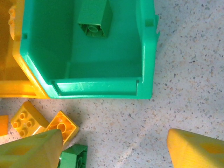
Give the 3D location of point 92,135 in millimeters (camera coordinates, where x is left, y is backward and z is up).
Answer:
(26, -183, -67)

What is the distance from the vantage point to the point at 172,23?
176 millimetres

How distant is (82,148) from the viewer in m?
0.172

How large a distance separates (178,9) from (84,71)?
15.0 centimetres

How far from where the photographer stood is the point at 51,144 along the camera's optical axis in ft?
0.255

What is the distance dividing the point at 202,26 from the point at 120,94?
0.134 metres

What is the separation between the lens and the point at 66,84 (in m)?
0.150

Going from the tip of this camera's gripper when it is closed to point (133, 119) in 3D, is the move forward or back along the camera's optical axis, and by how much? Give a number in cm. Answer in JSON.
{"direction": "forward", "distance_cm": 8.0}

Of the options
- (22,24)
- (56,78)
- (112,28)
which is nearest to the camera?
(22,24)

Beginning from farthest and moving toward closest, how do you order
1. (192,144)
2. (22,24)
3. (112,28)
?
1. (112,28)
2. (22,24)
3. (192,144)

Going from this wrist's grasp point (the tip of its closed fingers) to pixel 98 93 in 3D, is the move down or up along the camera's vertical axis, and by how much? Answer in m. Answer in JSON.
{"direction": "up", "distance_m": 0.025}

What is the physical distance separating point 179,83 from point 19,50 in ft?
0.579

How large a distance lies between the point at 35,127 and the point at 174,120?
0.180m

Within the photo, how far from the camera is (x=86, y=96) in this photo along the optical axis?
155mm

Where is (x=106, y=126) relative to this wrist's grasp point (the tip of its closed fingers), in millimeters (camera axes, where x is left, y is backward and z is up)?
(10, -88, -20)

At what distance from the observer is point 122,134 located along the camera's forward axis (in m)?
0.174

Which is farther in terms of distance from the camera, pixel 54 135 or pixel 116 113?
pixel 116 113

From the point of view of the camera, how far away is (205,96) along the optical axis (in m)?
0.158

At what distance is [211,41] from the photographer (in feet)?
0.536

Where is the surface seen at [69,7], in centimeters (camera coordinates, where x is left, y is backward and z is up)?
(6.2, -19.5, 11.1)

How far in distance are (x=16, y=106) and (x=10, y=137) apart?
0.159 ft

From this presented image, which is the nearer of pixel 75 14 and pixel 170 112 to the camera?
pixel 170 112

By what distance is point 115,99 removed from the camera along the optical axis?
182mm

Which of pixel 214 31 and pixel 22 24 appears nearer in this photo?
pixel 22 24

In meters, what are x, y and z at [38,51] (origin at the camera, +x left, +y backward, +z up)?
(0.073, -0.135, 0.034)

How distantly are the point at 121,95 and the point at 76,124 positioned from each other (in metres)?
0.085

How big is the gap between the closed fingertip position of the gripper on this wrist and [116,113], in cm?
8.6
